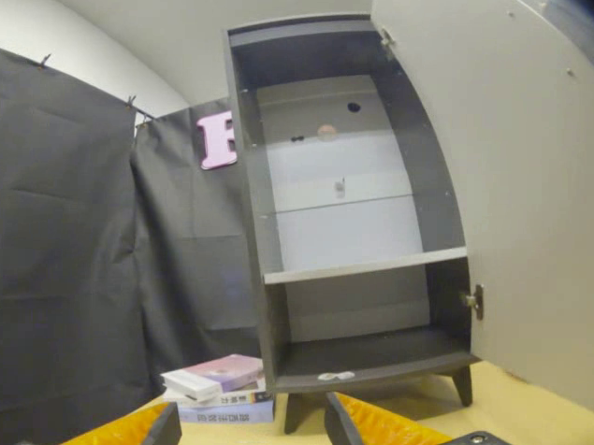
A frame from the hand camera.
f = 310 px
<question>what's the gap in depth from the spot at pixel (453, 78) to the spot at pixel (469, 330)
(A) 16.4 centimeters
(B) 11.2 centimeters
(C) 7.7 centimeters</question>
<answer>C</answer>
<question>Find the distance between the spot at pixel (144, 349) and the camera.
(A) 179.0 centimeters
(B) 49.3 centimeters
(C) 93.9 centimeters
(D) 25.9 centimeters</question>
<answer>C</answer>
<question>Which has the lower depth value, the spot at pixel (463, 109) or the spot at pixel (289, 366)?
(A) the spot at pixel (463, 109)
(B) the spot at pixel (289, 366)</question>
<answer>A</answer>
